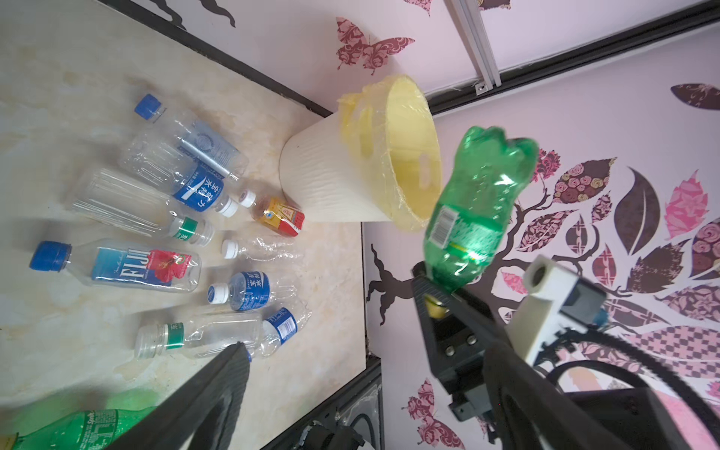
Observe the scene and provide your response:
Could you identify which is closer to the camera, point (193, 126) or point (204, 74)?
point (193, 126)

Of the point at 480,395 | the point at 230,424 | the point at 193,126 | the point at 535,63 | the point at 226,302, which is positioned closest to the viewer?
the point at 230,424

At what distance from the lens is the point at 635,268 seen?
0.503 metres

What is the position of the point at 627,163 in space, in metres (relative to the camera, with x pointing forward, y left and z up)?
(0.520, -0.545, 0.097)

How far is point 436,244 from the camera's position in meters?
0.213

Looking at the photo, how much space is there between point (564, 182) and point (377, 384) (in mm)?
751

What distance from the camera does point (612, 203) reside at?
52.9 centimetres

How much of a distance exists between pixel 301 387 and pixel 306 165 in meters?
0.473

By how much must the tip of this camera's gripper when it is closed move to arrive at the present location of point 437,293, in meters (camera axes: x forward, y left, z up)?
(0.127, -0.065, -0.014)

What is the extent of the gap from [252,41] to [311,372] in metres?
0.699

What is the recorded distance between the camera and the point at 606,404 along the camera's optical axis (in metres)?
0.196

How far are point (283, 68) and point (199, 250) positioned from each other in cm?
42.3

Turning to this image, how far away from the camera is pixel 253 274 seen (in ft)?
1.503

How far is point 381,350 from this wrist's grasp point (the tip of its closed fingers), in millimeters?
833

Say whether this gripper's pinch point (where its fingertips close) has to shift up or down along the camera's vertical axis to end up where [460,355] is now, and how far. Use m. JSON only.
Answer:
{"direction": "down", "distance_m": 0.060}

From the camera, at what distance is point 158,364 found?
37.5 cm

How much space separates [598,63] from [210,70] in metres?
0.813

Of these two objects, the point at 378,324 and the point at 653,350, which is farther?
the point at 378,324

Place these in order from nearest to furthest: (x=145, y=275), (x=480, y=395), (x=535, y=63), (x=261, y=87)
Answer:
(x=480, y=395) < (x=145, y=275) < (x=261, y=87) < (x=535, y=63)

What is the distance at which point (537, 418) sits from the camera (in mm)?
68

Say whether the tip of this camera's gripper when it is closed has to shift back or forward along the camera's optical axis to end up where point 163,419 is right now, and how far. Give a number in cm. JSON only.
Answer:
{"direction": "back", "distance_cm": 3.5}

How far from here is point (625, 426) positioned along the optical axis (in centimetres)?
18.1

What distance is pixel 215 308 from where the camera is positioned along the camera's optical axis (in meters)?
0.445

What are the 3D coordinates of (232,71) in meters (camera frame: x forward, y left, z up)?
(0.509, 0.267, 0.271)

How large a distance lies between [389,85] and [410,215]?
20.6cm

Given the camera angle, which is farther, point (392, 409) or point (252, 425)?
point (392, 409)

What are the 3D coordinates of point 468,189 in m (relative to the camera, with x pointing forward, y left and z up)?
(0.204, -0.085, 0.019)
